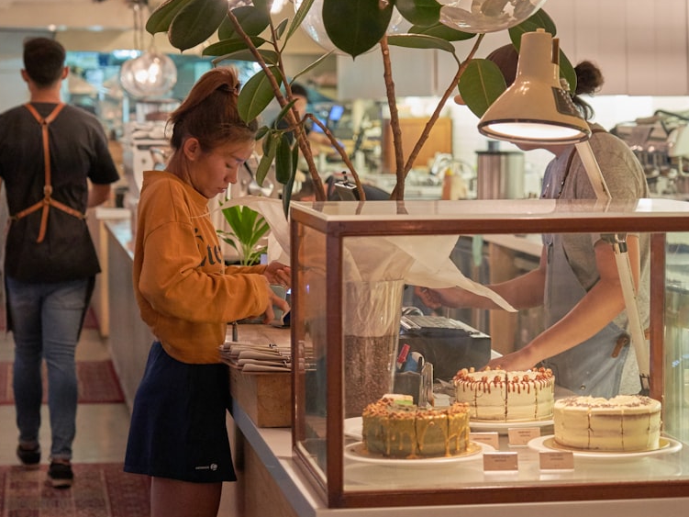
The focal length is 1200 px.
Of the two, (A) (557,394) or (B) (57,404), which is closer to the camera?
(A) (557,394)

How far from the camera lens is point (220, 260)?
2.57 meters

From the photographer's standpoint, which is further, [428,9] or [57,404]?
[57,404]

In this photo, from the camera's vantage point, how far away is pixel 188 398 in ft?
8.25

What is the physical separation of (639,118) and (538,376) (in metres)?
5.09

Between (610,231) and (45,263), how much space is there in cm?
335

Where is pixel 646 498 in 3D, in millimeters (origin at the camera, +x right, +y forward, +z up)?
(456, 1800, -362)

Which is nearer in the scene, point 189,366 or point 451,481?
point 451,481

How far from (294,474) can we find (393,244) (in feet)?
1.42

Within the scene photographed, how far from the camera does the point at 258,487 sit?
8.01 feet

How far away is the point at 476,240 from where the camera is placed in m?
1.84

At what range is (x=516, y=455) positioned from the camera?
1.84 metres

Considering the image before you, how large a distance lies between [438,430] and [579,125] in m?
0.52

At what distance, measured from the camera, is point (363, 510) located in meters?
1.73

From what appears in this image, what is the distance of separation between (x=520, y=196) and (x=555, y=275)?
5368mm

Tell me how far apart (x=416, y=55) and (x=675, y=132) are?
2455 millimetres

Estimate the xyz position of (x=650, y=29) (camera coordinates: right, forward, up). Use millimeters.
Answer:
(1477, 5746, 1102)

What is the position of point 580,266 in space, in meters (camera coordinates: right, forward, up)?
(0.38, 1.94, -0.01)

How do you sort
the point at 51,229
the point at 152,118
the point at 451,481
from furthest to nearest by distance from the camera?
the point at 152,118 > the point at 51,229 > the point at 451,481

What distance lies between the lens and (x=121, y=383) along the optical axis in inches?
282

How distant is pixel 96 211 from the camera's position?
9914 mm

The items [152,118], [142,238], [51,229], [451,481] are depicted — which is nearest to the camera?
[451,481]

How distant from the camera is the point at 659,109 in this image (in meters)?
6.46
